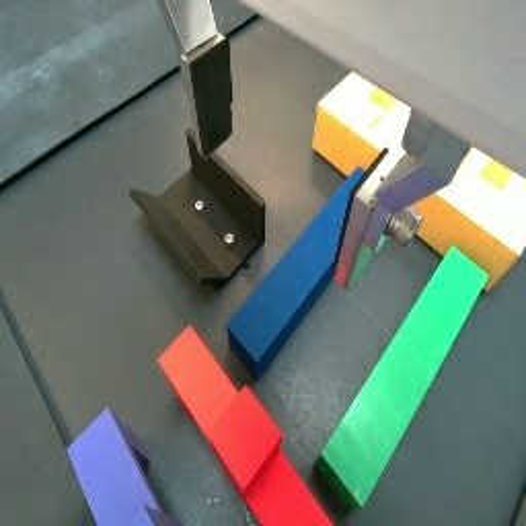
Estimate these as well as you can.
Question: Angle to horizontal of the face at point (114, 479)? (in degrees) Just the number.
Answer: 4

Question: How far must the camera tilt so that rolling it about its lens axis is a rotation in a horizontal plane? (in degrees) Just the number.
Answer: 34

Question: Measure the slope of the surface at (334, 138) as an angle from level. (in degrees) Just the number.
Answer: 90

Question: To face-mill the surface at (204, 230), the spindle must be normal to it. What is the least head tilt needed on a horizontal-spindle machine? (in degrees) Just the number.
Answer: 89

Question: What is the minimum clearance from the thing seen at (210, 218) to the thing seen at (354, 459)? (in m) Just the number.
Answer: 0.14

